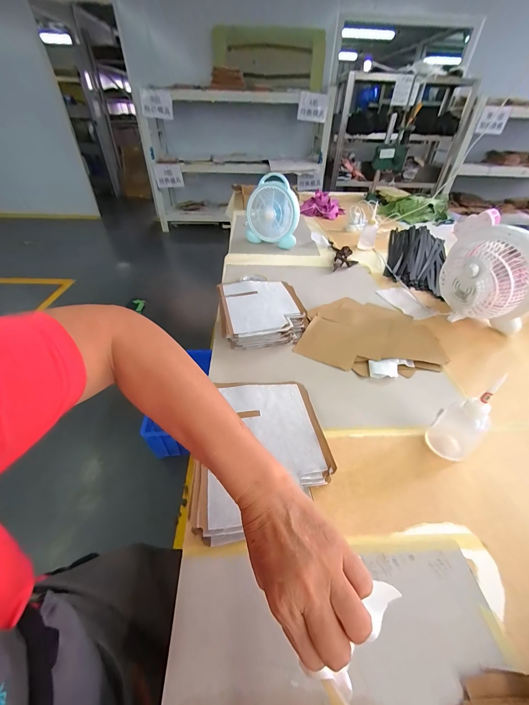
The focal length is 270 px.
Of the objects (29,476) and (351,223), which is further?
(351,223)

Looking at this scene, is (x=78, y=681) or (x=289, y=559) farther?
(x=78, y=681)

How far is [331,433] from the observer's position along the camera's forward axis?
49.0cm

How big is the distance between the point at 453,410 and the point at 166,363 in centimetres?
44.1

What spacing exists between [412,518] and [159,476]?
3.566ft

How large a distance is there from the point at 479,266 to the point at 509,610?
2.089 ft

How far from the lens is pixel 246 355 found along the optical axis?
63.7 cm

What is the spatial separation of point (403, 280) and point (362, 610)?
95.1 cm

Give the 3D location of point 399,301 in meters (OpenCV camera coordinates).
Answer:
(0.421, -0.161, 0.850)

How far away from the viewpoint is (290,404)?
0.509m

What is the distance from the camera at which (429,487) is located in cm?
42.1

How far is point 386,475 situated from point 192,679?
0.338 meters

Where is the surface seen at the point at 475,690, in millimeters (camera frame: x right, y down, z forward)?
(210, 337, 271)

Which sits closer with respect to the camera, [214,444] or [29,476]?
[214,444]

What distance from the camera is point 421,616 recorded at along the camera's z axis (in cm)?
31.1

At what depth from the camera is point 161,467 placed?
3.953 ft

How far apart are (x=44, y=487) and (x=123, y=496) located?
0.274 meters

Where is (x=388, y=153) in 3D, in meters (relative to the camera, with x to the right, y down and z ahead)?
(0.677, -1.089, 1.491)

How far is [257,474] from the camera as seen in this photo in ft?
0.819

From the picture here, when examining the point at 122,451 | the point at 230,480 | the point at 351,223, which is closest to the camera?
the point at 230,480

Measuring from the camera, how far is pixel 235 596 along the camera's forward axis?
0.333 m

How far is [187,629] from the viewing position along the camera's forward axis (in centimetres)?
30.0

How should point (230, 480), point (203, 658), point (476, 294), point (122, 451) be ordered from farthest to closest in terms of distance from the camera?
point (122, 451), point (476, 294), point (203, 658), point (230, 480)
